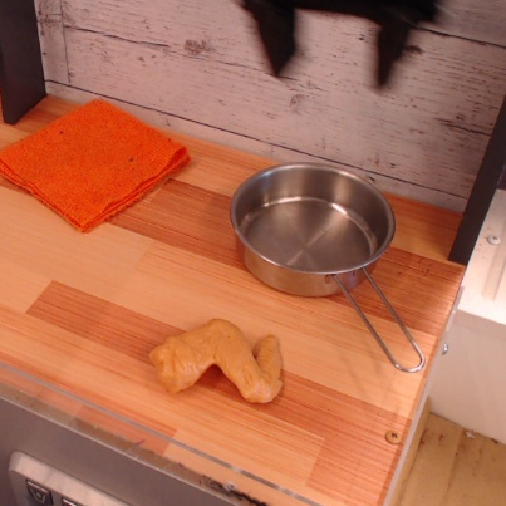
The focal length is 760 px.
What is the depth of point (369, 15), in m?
0.360
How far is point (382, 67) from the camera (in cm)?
36.9
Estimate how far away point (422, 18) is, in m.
0.347
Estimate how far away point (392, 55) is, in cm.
36.0
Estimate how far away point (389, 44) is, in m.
0.356
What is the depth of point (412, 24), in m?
0.353
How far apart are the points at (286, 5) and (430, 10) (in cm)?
7.0
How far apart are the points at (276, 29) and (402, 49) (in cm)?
6.5
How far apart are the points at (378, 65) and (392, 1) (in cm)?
3.4
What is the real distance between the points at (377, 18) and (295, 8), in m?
0.046
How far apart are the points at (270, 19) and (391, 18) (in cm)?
6.1
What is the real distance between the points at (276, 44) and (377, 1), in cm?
5.7
